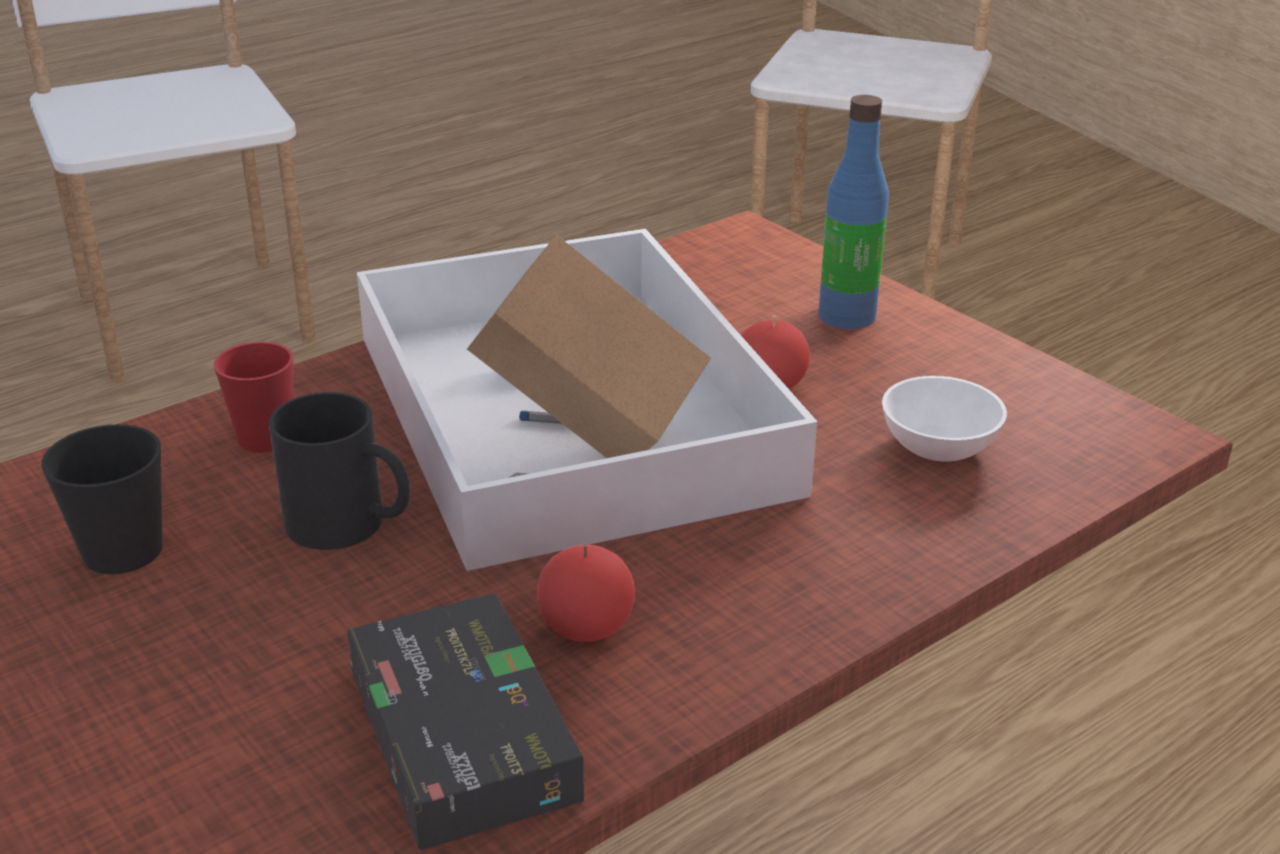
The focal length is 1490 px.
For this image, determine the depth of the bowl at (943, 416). The bowl at (943, 416) is at a depth of 1.36 m.
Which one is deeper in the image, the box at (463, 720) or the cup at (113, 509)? Measured from the camera, the farther of the cup at (113, 509) and the box at (463, 720) is the cup.
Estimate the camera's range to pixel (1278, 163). Along the camera's viewing axis, pixel (1278, 163) is 3.49 m out.
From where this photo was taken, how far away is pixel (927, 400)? Pixel (927, 400) has a depth from the camera of 1.36 m.
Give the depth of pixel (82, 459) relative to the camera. Pixel (82, 459) is at a depth of 1.18 m.
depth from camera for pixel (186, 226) Pixel (186, 226) is at a depth of 3.53 m.
